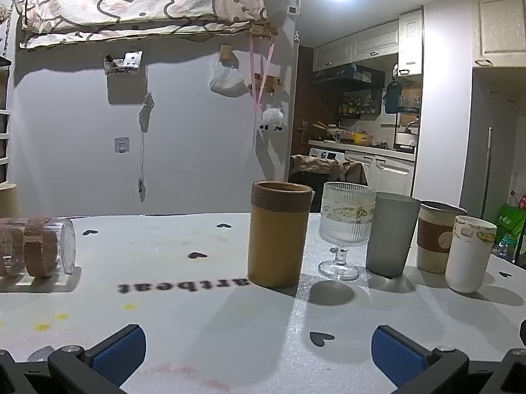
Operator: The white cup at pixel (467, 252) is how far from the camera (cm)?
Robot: Approximately 40.0 centimetres.
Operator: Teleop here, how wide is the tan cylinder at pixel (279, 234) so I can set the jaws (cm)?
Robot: Approximately 6.8 centimetres.
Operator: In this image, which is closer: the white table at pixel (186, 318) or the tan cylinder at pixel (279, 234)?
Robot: The white table.
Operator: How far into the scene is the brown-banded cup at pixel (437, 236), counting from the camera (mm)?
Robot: Approximately 469 millimetres.
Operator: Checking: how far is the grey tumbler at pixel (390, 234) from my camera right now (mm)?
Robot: Approximately 454 millimetres.
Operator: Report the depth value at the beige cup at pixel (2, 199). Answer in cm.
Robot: Approximately 40.3 centimetres.
